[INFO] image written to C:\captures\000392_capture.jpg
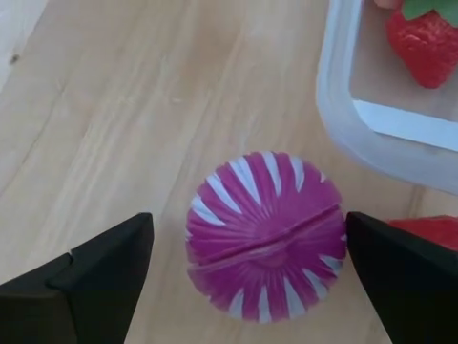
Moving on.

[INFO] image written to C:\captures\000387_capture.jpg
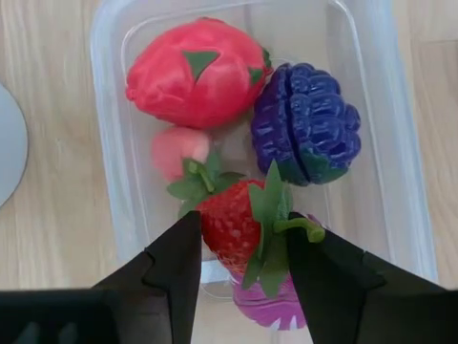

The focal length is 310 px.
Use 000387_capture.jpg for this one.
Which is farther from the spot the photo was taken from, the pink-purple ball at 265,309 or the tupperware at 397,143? the tupperware
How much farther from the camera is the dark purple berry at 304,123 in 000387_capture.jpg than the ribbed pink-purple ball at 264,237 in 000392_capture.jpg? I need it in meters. 0.039 m
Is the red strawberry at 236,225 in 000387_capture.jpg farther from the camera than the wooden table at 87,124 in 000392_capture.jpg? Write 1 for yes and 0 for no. 0
